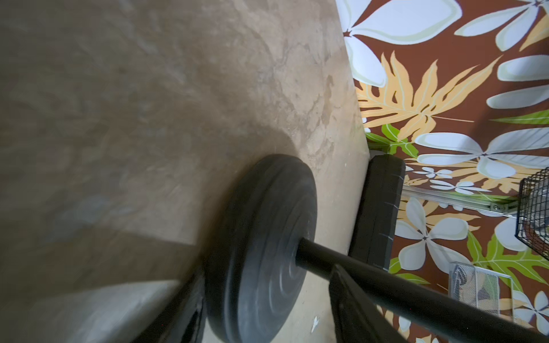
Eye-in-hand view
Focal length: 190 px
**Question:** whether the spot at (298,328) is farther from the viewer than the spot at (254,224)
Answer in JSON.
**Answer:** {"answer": true}

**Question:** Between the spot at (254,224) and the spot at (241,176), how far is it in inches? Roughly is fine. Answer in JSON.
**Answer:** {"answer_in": 1}

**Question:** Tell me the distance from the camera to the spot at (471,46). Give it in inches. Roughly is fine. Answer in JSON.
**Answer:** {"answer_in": 9}

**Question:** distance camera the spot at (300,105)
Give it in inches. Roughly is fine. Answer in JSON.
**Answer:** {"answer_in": 6}

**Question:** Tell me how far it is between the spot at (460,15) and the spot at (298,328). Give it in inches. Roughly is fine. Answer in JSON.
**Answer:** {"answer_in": 15}

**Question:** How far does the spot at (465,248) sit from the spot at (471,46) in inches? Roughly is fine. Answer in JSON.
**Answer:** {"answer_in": 29}

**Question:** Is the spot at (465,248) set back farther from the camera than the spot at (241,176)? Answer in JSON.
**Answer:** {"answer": true}

